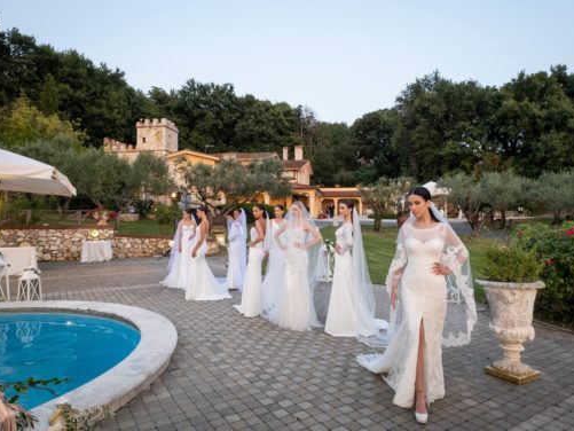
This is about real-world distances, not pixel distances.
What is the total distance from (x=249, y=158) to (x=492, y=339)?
41.0 metres

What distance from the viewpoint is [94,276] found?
1164 cm

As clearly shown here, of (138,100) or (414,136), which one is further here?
(138,100)

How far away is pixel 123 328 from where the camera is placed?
657 centimetres

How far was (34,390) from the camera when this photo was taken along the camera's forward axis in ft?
14.7

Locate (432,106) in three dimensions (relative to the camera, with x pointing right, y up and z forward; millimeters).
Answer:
(14085, 10581, 38226)

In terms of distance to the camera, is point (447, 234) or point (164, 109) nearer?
point (447, 234)

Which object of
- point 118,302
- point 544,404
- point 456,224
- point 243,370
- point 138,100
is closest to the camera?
point 544,404

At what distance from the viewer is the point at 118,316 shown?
22.3ft

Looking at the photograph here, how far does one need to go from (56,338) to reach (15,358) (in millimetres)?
785

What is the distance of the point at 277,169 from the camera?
2814cm

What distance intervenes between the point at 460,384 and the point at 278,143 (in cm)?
5613

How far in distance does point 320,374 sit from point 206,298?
4602 millimetres

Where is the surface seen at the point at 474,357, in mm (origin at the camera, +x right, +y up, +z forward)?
(2420, -1819, 5072)

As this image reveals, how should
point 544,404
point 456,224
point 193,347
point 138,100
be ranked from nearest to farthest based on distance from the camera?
point 544,404 < point 193,347 < point 456,224 < point 138,100

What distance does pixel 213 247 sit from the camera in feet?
58.0

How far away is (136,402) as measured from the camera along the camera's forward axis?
12.5 feet

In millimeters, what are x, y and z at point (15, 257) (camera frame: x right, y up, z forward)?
(-6578, -1013, 9893)

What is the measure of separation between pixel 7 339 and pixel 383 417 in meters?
5.98

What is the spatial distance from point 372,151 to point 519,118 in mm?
26993

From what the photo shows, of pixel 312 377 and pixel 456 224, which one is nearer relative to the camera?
pixel 312 377

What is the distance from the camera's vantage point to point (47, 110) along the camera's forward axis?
37.2 metres

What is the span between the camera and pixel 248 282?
739 cm
